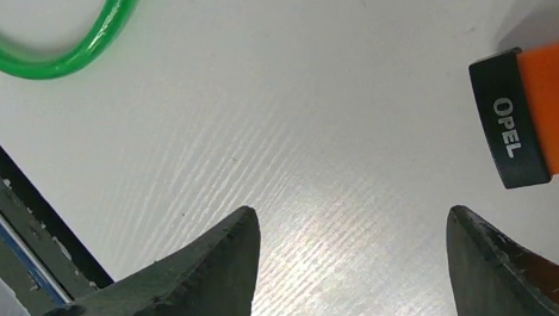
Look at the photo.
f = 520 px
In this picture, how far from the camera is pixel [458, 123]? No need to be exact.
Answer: 20 centimetres.
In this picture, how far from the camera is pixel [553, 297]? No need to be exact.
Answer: 8 centimetres.
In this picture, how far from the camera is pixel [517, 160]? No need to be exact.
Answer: 16 centimetres.
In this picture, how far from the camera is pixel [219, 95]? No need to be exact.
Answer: 27 centimetres.
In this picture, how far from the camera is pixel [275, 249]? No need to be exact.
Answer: 28 centimetres.
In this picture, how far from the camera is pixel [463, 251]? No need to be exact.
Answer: 12 centimetres.
